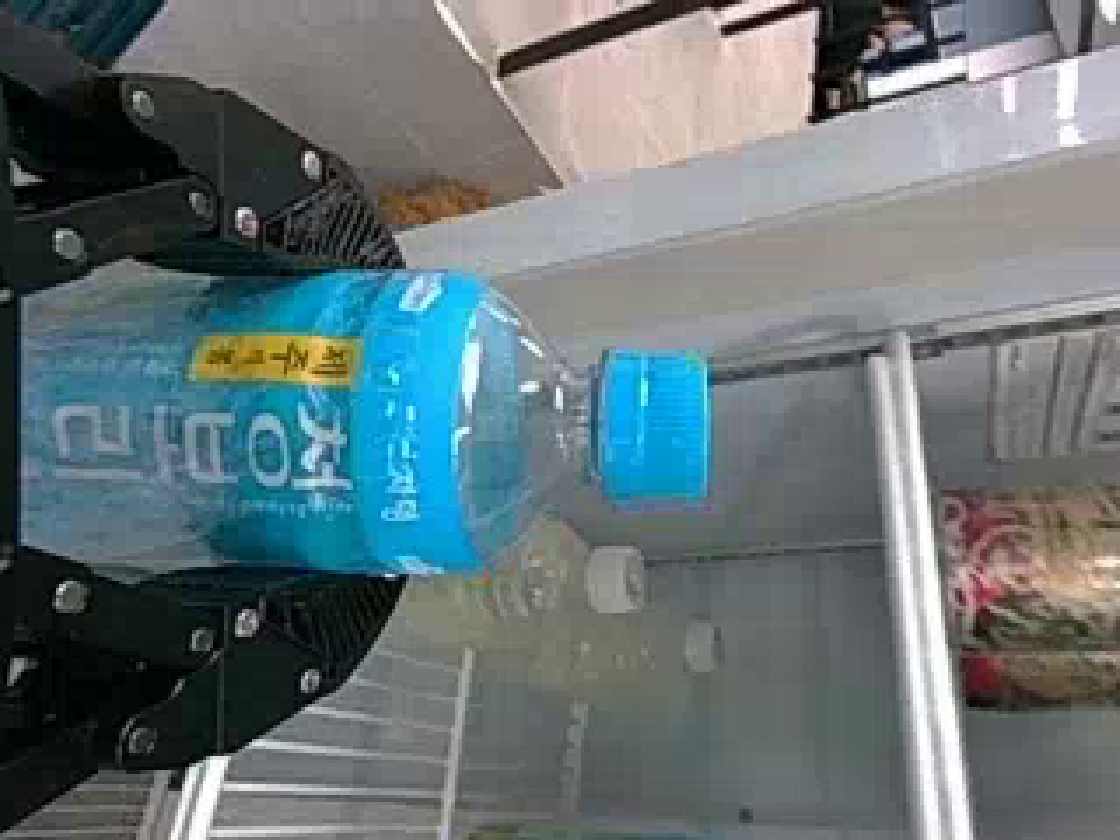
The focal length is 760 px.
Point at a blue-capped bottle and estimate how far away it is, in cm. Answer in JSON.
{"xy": [337, 421], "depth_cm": 14.0}
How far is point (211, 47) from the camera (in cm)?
107.0
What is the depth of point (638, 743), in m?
0.59
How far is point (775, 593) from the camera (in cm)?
60.1
